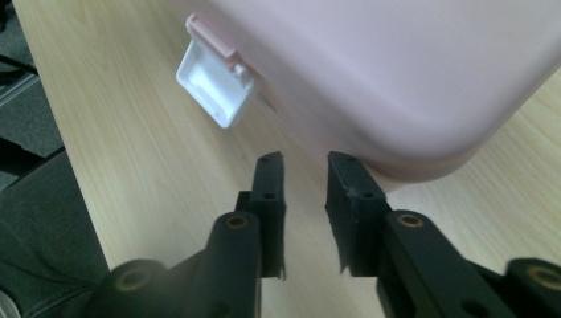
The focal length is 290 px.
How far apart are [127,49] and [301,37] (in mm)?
274

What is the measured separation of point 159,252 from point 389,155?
0.729 ft

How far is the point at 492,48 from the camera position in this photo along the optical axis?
0.328ft

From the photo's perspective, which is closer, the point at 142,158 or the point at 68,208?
the point at 142,158

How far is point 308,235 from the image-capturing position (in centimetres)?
22.8

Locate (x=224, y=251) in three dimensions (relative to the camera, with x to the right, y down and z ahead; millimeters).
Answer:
(-12, 20, 63)

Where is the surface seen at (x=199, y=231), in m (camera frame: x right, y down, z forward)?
(-0.068, 0.061, 0.243)

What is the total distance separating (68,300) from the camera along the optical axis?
1.100 feet

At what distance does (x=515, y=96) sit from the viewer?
108 millimetres

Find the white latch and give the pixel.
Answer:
[216, 82]

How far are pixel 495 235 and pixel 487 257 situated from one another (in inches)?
0.68

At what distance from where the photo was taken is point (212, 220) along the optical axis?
24.4 centimetres

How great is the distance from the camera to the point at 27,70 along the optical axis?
111.8 cm

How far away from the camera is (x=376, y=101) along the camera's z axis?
0.09 m

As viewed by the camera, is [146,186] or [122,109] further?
[122,109]

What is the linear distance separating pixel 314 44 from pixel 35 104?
139.6 centimetres

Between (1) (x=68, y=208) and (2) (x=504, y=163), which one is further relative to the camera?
(1) (x=68, y=208)

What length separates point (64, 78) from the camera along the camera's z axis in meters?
0.30
